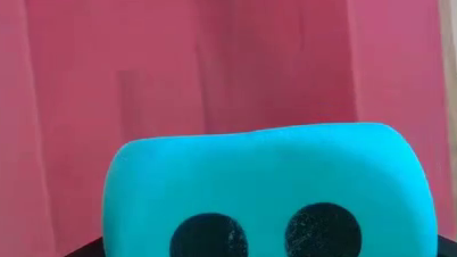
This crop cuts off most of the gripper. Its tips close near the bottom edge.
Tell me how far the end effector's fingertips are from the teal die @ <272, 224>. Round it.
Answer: 0.03 m
